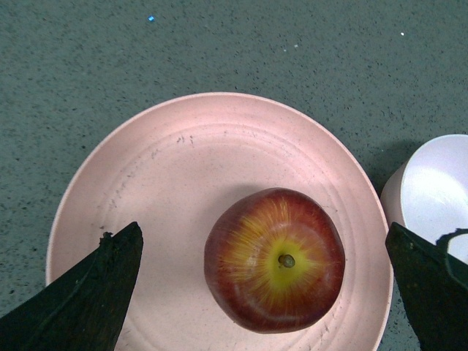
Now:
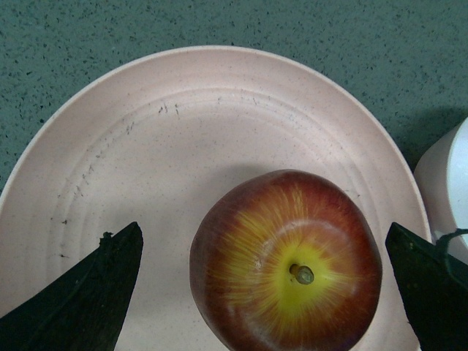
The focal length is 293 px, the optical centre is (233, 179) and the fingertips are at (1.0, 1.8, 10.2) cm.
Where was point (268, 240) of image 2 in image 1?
[262, 235]
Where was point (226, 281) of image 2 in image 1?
[233, 264]
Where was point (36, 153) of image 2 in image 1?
[85, 173]
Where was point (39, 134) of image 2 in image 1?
[88, 159]
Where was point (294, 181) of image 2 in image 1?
[281, 195]
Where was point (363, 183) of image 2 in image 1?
[340, 201]
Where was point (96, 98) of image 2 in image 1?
[130, 131]
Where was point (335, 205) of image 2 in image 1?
[310, 212]
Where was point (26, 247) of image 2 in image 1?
[74, 246]
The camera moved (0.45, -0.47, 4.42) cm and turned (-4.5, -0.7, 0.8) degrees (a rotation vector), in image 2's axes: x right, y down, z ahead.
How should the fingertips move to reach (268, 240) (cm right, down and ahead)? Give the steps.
Same point in image 1: (262, 235)
Lens distortion: small
With the camera's turn undone = (262, 235) rotated by (4.5, 0.7, -0.8) degrees = (266, 211)
Parallax in y = 211 − 240 = -29 px
Pixels from centre = 211 − 179 = 32 px
Depth = (focal length × move down − pixels from centre × move ahead) ÷ parallax = (293 × (-0.47) − 32 × 4.42) ÷ (-29) = (-137.71 − 141.44) ÷ (-29) = -279.15 ÷ (-29) = 9.6 cm
Right of the camera = (x − centre x) × depth ÷ focal length = (268 − 233) × 9.6 ÷ 293 = 1.1 cm
Down from the camera = (y − centre y) × depth ÷ focal length = (240 − 179) × 9.6 ÷ 293 = 2.0 cm
From the fingertips = (right, down, depth) − fingertips = (1.1, 2.0, 9.6) − (1.0, 1.8, 10.2) = (0.1, 0.2, -0.6) cm
Between the fingers? yes
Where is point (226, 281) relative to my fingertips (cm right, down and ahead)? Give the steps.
Same point in image 1: (233, 264)
Lens distortion: small
With the camera's turn undone = (233, 264) rotated by (4.5, 0.7, -0.8) degrees = (238, 240)
Parallax in y = 240 − 281 = -41 px
Pixels from centre = 240 − 179 = 61 px
Depth = (focal length × move down − pixels from centre × move ahead) ÷ parallax = (293 × (-0.47) − 61 × 4.42) ÷ (-41) = (-137.71 − 269.62) ÷ (-41) = -407.33 ÷ (-41) = 9.9 cm
Right of the camera = (x − centre x) × depth ÷ focal length = (226 − 233) × 9.9 ÷ 293 = -0.2 cm
Down from the camera = (y − centre y) × depth ÷ focal length = (281 − 179) × 9.9 ÷ 293 = 3.4 cm
From the fingertips = (right, down, depth) − fingertips = (-0.2, 3.4, 9.9) − (1.0, 1.8, 10.2) = (-1.2, 1.6, -0.3) cm
Between the fingers? maybe
